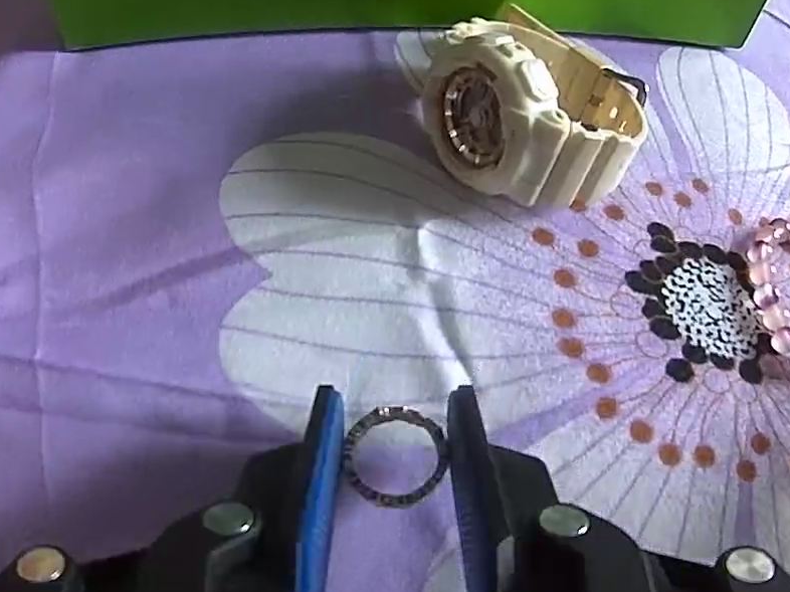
(1) Gust hitting the cream watch on its outward-facing side: would it move right or left in the photo?
[A] right [B] left
Solution: B
(2) If the robot grabbed at the view's centre and missed the cream watch, on which side of the cream watch did that attempt land, right or left?
[A] right [B] left
Solution: B
